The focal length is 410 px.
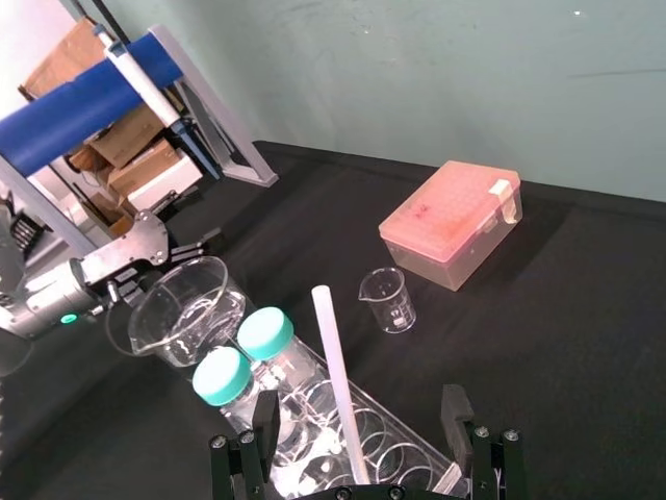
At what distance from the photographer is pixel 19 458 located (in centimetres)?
46.1

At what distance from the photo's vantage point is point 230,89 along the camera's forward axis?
57.84 inches

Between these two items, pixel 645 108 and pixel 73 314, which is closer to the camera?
pixel 73 314

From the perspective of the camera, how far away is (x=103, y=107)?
556mm

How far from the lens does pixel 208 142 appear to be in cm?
76.2

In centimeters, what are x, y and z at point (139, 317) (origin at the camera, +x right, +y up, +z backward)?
(-16.7, -5.1, -34.5)

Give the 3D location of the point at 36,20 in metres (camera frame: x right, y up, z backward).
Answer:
(-1.565, 1.232, -2.123)

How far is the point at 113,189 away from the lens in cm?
171.4

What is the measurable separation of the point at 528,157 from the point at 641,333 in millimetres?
562

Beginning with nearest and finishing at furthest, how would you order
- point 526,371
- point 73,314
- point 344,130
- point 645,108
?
point 526,371, point 73,314, point 645,108, point 344,130

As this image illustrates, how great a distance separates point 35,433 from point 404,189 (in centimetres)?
53.5

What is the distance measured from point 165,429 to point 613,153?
73.7 centimetres

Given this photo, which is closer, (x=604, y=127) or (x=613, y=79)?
(x=613, y=79)

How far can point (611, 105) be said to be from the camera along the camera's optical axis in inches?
23.59

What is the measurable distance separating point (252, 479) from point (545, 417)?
218 mm

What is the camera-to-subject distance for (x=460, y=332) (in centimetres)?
34.7

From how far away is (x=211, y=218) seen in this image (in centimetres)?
70.2

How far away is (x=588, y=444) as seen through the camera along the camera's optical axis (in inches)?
9.93

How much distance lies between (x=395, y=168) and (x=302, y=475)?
0.417 metres

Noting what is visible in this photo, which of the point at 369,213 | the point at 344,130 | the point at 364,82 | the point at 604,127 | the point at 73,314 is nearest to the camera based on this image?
the point at 73,314

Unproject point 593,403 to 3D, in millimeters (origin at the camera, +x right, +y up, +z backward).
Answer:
(169, -97, -267)

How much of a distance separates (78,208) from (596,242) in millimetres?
1831

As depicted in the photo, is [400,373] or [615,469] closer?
[615,469]
